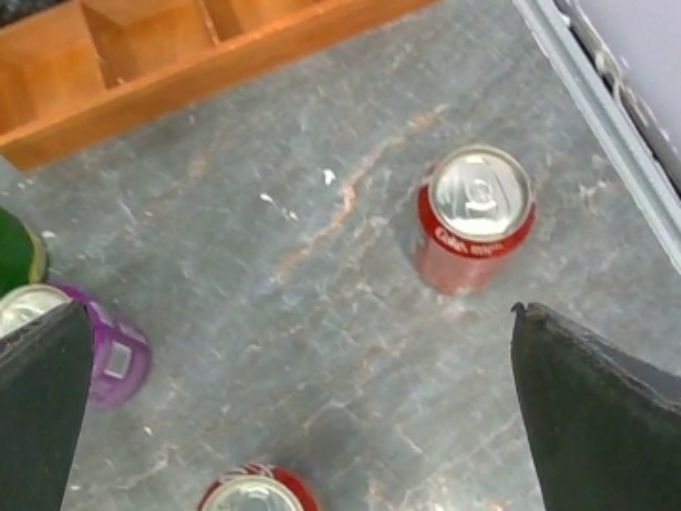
Is the spot at pixel column 521, row 133 more distant from the camera than 800mm?
no
Along the viewing direction, how far away is the spot at pixel column 250, row 250?
515mm
Distance from camera to the spot at pixel column 407, row 237: does it exceed 1000mm?
no
Where along the depth axis is the spot at pixel column 549, row 72, counting from the camera?
541mm
Give me the range from the camera to the spot at pixel column 655, row 101.
560mm
